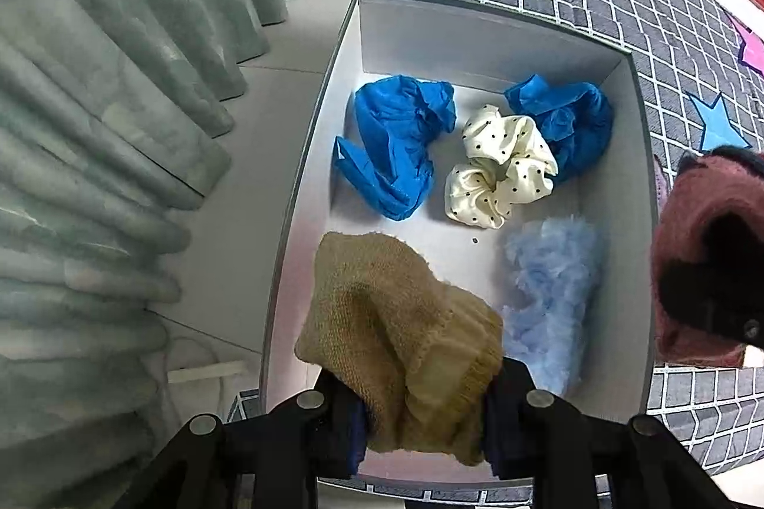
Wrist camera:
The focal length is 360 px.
**To grasp the cream dotted scrunchie at <483, 190>, what opening width is needed (meters)? Return JSON.**
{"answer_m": 0.057}

**In the real world, how long is the cream dotted scrunchie at <483, 190> (meters)? Return JSON.**
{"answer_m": 0.082}

